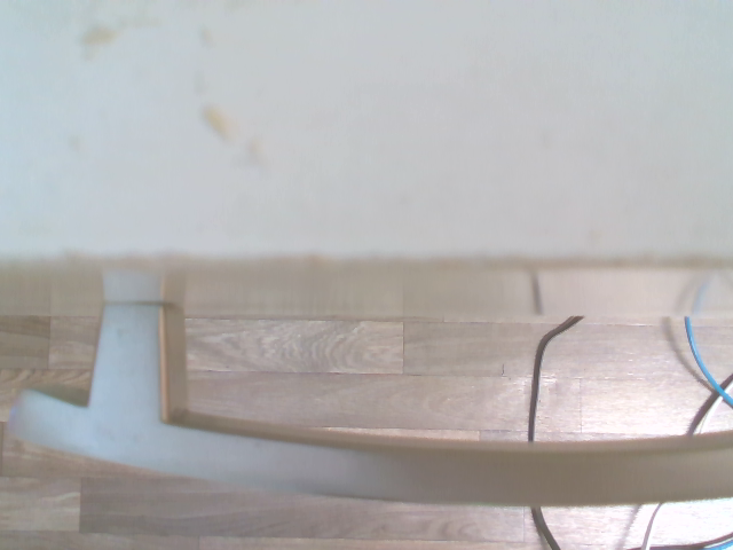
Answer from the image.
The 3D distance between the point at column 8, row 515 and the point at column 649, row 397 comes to 793 millimetres.
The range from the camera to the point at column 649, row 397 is 840 millimetres.
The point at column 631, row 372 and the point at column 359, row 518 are 372 millimetres apart.
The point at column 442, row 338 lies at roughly 852 millimetres from the camera.
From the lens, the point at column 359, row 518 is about 842 millimetres away.
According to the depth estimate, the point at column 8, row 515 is 858 millimetres from the camera.
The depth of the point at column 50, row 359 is 866 millimetres.
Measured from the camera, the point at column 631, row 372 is 843 millimetres away.
